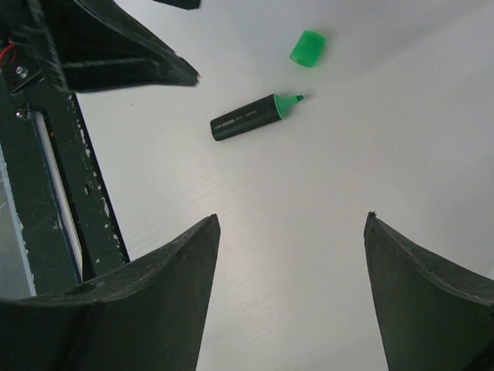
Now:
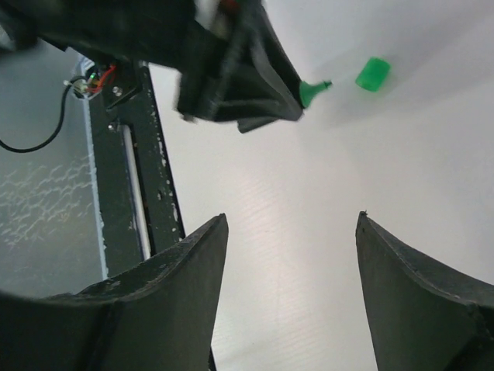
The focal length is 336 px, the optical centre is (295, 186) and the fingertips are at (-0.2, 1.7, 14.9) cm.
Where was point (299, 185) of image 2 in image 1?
[240, 170]
